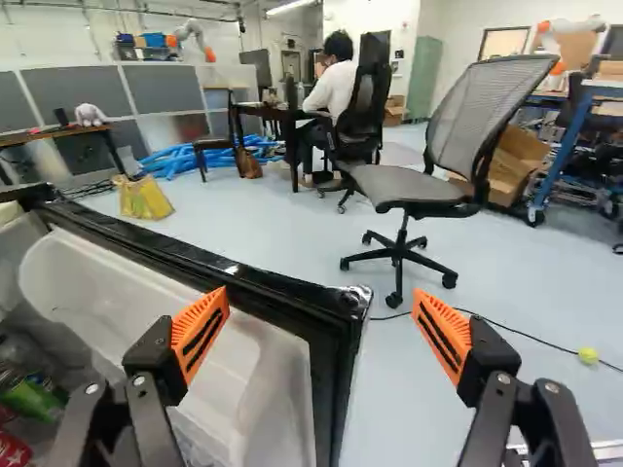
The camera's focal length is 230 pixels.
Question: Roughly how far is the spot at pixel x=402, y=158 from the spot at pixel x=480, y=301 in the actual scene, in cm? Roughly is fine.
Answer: 310 centimeters.

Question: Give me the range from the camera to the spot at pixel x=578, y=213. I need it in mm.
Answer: 2028 millimeters.

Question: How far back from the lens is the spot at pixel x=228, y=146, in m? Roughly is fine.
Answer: 2.76 meters.

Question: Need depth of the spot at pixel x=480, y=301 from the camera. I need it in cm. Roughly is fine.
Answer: 120 centimeters.

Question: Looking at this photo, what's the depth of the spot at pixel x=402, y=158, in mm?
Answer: 3764 millimeters.

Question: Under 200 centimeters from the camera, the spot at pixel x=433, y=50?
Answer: No.

